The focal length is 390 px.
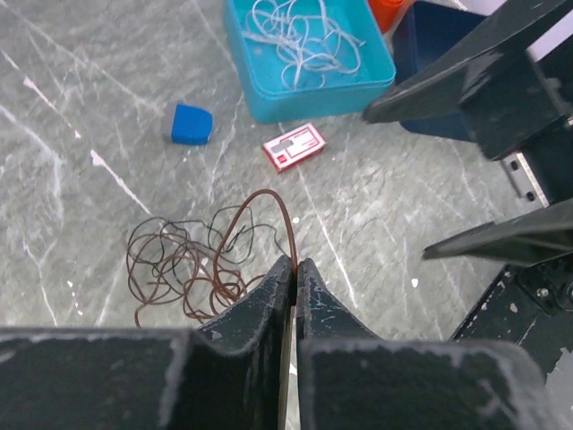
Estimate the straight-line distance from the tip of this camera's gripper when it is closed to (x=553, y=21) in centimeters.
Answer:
16.1

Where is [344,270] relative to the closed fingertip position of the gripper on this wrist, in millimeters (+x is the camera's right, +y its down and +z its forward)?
(63, 45, 293)

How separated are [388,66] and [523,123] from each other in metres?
0.320

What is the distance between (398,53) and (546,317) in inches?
15.96

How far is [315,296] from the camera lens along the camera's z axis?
0.100 meters

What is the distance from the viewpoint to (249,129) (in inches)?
18.97

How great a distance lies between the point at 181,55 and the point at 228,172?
0.172 metres

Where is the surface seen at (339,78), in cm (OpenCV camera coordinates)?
(7.4, -18.8, 52.9)

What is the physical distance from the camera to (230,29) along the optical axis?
0.493 metres

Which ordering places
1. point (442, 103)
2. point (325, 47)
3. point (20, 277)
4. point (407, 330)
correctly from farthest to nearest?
point (325, 47), point (407, 330), point (20, 277), point (442, 103)

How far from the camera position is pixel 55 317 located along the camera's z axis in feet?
1.241

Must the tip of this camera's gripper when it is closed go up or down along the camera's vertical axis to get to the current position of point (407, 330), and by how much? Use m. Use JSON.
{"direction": "down", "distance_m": 0.113}

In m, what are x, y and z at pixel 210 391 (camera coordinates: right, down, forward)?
(-0.008, 0.020, 0.044)

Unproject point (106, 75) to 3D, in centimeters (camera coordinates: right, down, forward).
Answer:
(-21.2, -16.5, 47.3)

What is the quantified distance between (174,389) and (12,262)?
437mm

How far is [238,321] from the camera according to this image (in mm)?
85

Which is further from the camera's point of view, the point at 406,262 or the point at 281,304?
the point at 406,262

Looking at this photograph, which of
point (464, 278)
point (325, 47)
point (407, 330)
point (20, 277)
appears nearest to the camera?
point (20, 277)

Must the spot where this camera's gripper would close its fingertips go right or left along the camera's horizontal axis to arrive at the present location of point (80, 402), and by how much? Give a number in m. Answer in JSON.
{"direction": "left", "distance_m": 0.021}

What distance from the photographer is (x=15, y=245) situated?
0.394 metres

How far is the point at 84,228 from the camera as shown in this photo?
0.410 metres

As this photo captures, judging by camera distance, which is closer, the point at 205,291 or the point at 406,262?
the point at 205,291

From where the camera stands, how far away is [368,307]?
432 mm

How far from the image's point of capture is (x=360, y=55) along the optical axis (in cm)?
54.1

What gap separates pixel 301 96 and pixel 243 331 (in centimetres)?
40.6

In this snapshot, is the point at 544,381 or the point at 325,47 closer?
the point at 544,381

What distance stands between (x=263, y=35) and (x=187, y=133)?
0.630 ft
